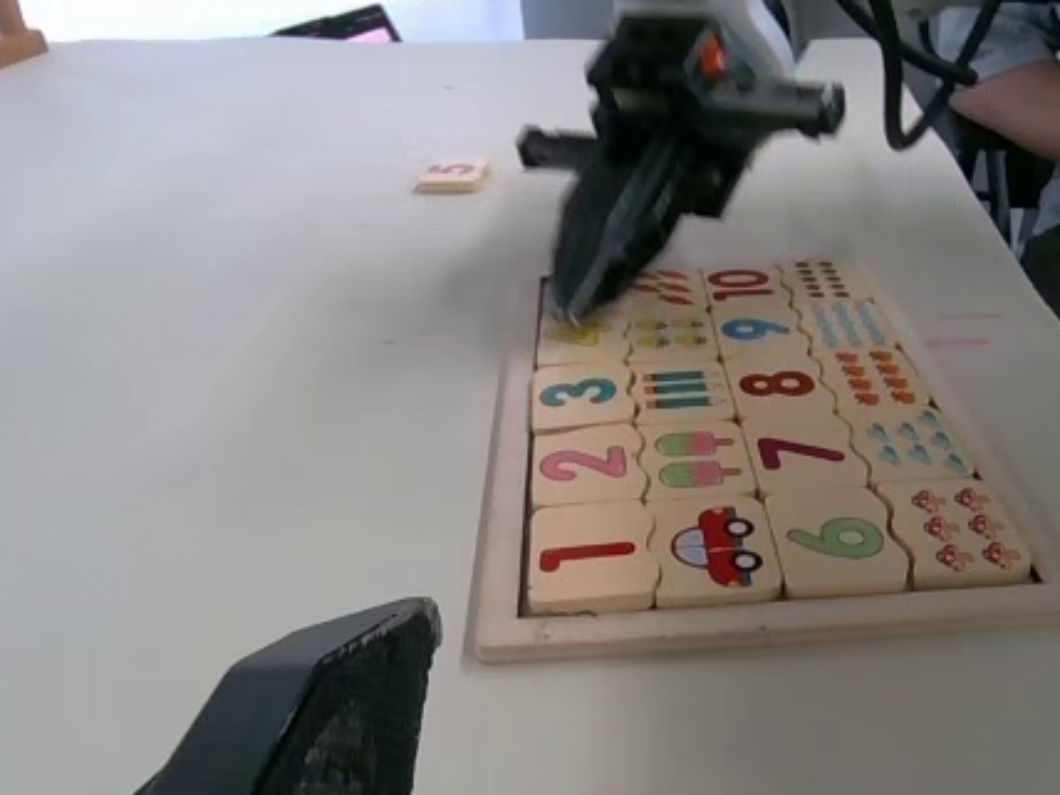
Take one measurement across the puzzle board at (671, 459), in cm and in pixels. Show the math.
Physical size ≈ 13.2 cm
Endpoints: (488, 472), (984, 439)
Size in pixels = √((984 − 488)² + (472 − 439)²) = 497 px
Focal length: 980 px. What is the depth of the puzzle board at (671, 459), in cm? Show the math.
Distance from the camera = focal length × physical size / size in pixels = 980 × 13.2 / 497 = 26.0 cm
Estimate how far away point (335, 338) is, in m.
0.317
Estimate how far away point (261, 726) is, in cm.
6.6
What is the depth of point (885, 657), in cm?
19.8
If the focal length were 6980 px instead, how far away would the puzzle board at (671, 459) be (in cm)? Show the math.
Distance from the camera = focal length × physical size / size in pixels = 6980 × 13.2 / 497 = 185.4 cm
